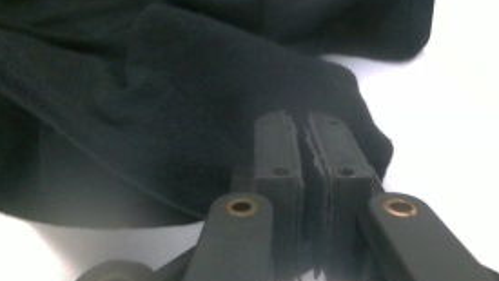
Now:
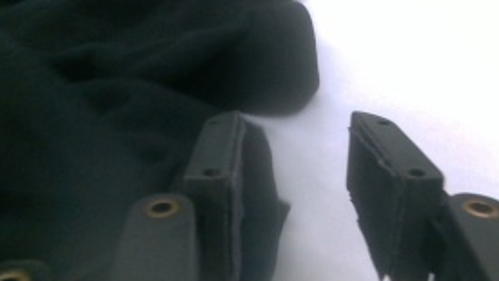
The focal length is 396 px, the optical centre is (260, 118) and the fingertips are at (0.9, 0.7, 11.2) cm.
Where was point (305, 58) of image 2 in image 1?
[425, 12]
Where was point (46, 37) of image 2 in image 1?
out of view
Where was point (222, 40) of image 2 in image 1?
out of view
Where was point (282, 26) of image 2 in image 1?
out of view
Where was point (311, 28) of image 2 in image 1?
out of view
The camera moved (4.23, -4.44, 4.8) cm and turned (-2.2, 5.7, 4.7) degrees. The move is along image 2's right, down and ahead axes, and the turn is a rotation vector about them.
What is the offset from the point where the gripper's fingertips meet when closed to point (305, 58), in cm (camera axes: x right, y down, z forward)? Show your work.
Match in image 1: (425, 12)
Lens distortion: small
With the camera's turn undone = (425, 12) rotated by (2.2, -5.7, -4.7) degrees = (373, -12)
Parallax in y = -12 − 58 = -70 px
Pixels from centre = -12 − 118 = -130 px
Depth = (focal length × move down − pixels from centre × move ahead) / parallax = (396 × (-4.44) − (-130) × 4.8) / (-70) = (-1758.24 − (-624)) / (-70) = -1134.24 / (-70) = 16.2 cm
Right of the camera = (x − centre x) × depth / focal length = (305 − 260) × 16.2 / 396 = 1.8 cm
Down from the camera = (y − centre y) × depth / focal length = (58 − 118) × 16.2 / 396 = -2.5 cm
From the fingertips = (right, down, depth) − fingertips = (1.8, -2.5, 16.2) − (0.9, 0.7, 11.2) = (0.9, -3.2, 5.0) cm
Is that point where the fingertips would close? no
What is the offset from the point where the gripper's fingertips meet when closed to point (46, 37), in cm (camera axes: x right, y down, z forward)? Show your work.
Match in image 1: out of view, so can't triangulate
Depth by eye ≈ 18.9 cm
Right of the camera = (x − centre x) × depth / focal length = (46 − 260) × 18.9 / 396 = -10.2 cm
Down from the camera = (y − centre y) × depth / focal length = (37 − 118) × 18.9 / 396 = -3.9 cm
From the fingertips = (right, down, depth) − fingertips = (-10.2, -3.9, 18.9) − (0.9, 0.7, 11.2) = (-11.1, -4.6, 7.7) cm
Is that point where the fingertips would close? no
